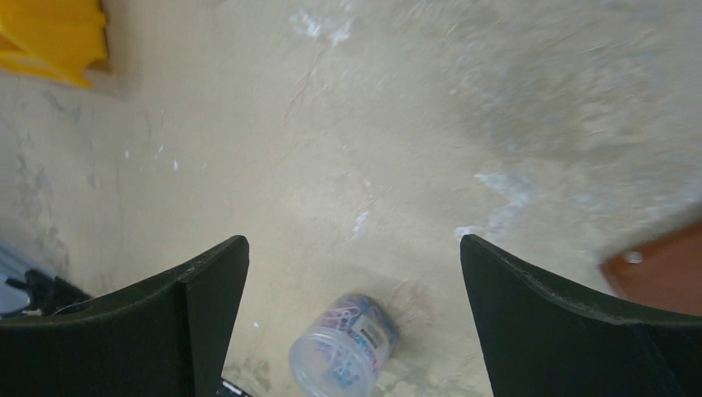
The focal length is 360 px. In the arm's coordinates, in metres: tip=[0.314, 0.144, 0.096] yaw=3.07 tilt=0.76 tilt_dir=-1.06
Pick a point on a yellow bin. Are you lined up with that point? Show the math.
Yellow bin: pixel (52, 29)
Spot straight below the gripper: (420, 193)
Error right in the picture ≈ -0.282 m
Error up in the picture ≈ 0.109 m
Picture right, in the arm's axes = (cos(yaw), sin(yaw)) = (cos(3.07), sin(3.07)) = (-0.997, 0.072)
Picture up, in the arm's axes = (-sin(yaw), cos(yaw)) = (-0.072, -0.997)
Move = error right × picture right + error up × picture up = -0.282 × (-0.997, 0.072) + 0.109 × (-0.072, -0.997) = (0.273, -0.129) m
New position = tip + move = (0.314, 0.144) + (0.273, -0.129) = (0.587, 0.015) m
Distance to move = √(0.273² + (-0.129)²) = 0.302 m
Lined up (within 0.02 m)? 0.302 ≥ 0.02, so no
